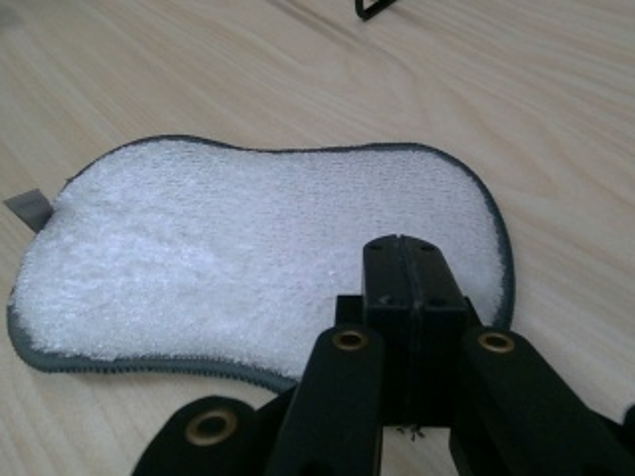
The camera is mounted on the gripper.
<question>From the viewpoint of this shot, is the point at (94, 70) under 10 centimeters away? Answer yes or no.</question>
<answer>No.</answer>
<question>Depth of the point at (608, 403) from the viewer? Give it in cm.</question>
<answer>It's roughly 11.7 centimeters from the lens.</answer>
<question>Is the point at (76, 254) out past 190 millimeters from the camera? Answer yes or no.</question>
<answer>No.</answer>
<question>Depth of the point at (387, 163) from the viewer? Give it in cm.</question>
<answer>Close to 16.1 centimeters.</answer>
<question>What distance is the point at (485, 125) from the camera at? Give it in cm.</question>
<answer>The camera is 17.2 centimeters from the point at (485, 125).</answer>
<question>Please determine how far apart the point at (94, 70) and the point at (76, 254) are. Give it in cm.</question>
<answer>Close to 12.7 centimeters.</answer>
